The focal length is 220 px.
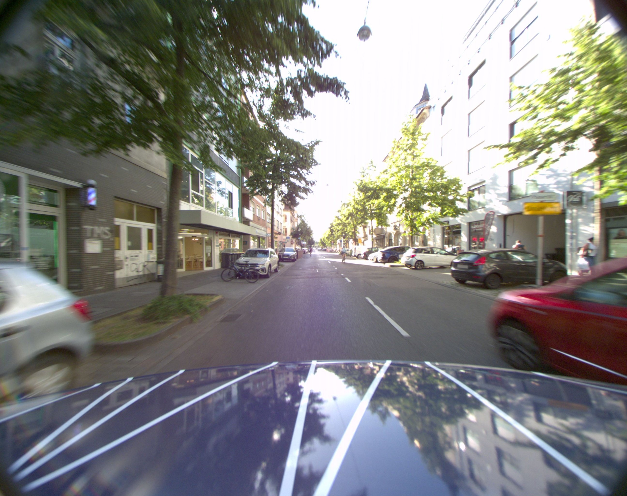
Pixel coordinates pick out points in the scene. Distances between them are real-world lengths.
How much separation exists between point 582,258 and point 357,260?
18486 millimetres

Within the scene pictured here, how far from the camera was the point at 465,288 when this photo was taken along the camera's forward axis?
891cm

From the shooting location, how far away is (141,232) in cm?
867

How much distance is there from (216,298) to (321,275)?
6575 millimetres

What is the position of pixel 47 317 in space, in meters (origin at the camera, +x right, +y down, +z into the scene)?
(-2.56, 0.64, 2.11)

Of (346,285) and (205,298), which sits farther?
(346,285)

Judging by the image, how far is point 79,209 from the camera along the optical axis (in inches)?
242

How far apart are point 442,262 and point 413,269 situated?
1.83m

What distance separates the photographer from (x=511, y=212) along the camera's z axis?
14018 mm

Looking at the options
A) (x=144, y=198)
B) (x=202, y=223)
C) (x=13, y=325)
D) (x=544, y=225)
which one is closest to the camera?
(x=13, y=325)

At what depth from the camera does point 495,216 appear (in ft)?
49.6

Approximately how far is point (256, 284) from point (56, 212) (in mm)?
6460

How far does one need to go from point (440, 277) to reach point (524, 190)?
25.7 feet

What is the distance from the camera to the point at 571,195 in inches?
394

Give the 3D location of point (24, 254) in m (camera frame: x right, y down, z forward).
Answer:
(-6.61, 0.08, 5.01)

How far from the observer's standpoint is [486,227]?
15.7m

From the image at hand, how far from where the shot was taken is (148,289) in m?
8.30

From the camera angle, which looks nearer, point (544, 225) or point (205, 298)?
point (205, 298)

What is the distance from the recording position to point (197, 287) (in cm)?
893

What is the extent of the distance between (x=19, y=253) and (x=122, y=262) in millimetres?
2939

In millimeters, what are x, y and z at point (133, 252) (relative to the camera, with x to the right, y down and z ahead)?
(-7781, 93, 9466)

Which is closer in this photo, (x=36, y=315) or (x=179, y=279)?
(x=36, y=315)

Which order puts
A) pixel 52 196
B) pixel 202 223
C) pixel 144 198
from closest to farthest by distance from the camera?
pixel 52 196 → pixel 144 198 → pixel 202 223
